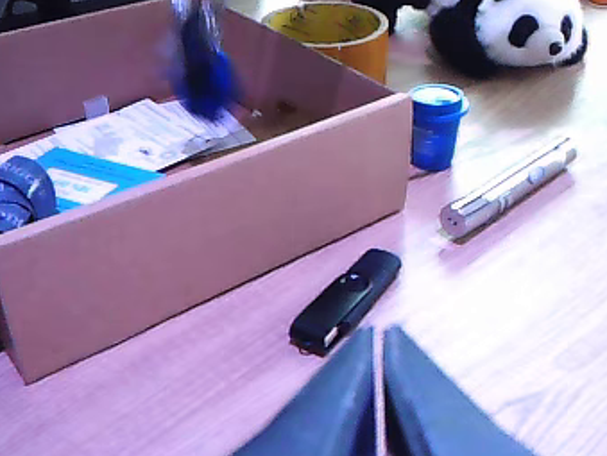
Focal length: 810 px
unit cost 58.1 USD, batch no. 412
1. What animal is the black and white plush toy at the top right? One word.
Panda
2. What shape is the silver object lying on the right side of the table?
A long, thin cylinder
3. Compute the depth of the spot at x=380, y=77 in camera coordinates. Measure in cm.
53.2
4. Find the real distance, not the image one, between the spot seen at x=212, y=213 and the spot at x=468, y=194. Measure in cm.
13.7
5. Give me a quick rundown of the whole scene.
An open cardboard box with papers and other items inside sits on a light wooden-looking table. A small black device, a silver pen-like object and a small blue container lie near it, with a roll of tape and a plush toy farther back. Gray gripper fingers show at the bottom edge.
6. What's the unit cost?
The unit cost is 58.1 USD.
